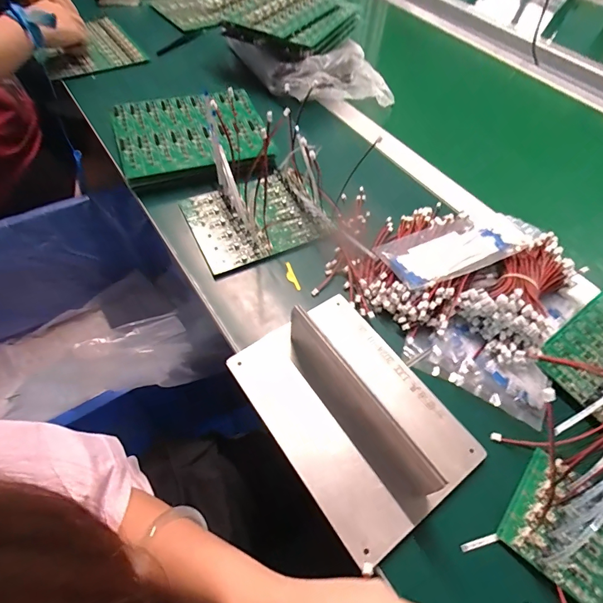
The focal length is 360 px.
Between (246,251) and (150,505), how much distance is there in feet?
0.859

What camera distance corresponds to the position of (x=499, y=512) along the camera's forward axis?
294mm

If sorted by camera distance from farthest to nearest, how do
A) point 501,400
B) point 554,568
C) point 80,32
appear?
point 80,32, point 501,400, point 554,568

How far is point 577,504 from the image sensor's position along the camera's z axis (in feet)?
0.955

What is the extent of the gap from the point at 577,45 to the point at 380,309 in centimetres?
131.9

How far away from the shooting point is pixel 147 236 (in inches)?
29.47

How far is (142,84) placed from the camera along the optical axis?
0.666 m

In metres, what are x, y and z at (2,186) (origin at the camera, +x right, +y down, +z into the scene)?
(-0.506, -0.195, 0.618)

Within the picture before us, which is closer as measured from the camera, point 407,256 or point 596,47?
point 407,256

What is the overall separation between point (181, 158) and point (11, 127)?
385 millimetres

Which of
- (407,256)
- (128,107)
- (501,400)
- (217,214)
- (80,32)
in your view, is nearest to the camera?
(501,400)

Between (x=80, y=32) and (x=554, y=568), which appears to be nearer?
(x=554, y=568)

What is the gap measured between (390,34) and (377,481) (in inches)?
49.96

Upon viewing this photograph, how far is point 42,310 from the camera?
0.759 metres

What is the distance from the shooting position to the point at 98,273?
0.776 metres

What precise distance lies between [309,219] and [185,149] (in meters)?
0.192

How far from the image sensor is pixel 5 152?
589mm

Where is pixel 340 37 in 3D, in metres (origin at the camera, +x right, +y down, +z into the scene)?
(0.067, -0.450, 0.622)

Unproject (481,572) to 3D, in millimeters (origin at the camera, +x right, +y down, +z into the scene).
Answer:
(135, 203, 273)

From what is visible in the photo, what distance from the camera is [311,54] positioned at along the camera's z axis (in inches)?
21.99

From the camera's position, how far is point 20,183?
62.3cm

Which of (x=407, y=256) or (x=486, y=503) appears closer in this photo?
(x=486, y=503)

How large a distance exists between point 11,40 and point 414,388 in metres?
0.756
